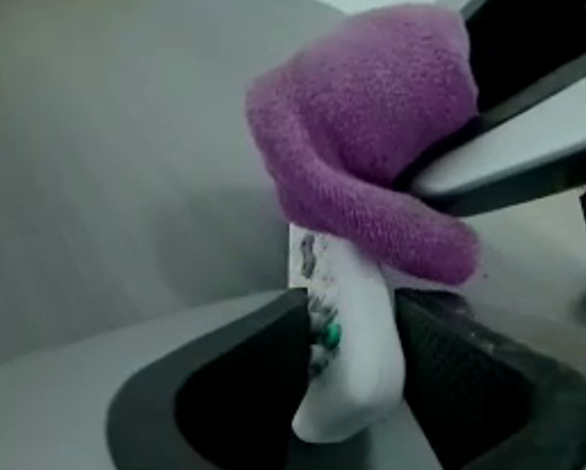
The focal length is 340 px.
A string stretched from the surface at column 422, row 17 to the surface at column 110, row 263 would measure fourteen centimetres.
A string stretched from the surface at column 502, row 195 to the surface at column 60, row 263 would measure fifteen centimetres.
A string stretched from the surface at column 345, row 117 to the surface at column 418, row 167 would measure three centimetres.
